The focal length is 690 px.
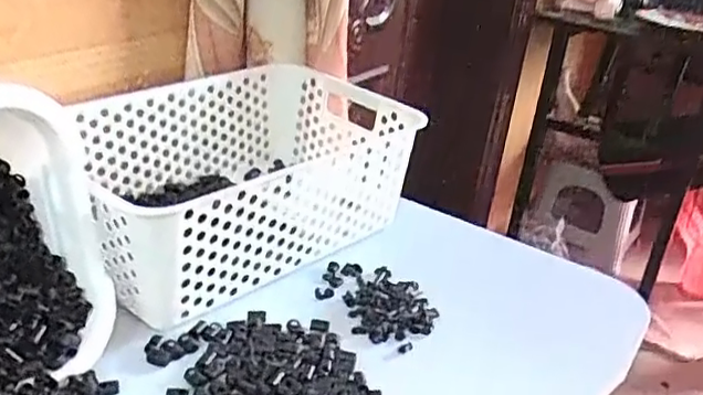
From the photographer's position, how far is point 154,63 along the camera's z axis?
67.5 cm

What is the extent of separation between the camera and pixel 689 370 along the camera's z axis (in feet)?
4.853

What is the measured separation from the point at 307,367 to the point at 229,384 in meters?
0.055

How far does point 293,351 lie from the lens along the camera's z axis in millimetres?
494

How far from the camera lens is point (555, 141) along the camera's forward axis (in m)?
1.655

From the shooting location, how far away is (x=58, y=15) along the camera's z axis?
0.577m

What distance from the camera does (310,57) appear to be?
2.481 ft

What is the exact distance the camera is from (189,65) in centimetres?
69.4

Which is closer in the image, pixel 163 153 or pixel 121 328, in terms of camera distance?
pixel 121 328

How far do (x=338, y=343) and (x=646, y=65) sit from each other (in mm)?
1229

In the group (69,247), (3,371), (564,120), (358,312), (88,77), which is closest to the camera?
(3,371)

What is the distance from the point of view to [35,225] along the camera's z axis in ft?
1.495

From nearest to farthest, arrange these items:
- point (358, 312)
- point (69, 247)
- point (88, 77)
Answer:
point (69, 247) → point (358, 312) → point (88, 77)

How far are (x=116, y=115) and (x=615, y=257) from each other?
1579mm

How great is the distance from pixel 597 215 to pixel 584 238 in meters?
0.074

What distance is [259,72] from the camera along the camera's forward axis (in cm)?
70.9

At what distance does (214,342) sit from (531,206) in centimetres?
136.2

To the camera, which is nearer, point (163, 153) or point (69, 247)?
point (69, 247)

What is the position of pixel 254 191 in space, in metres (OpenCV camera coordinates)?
(-0.070, -0.004, 0.499)

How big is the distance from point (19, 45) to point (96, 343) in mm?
264

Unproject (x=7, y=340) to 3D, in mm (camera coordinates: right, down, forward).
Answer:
(-209, 87, 419)

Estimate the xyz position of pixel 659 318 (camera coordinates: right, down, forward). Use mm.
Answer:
(747, 294, 1674)

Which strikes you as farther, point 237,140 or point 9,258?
point 237,140
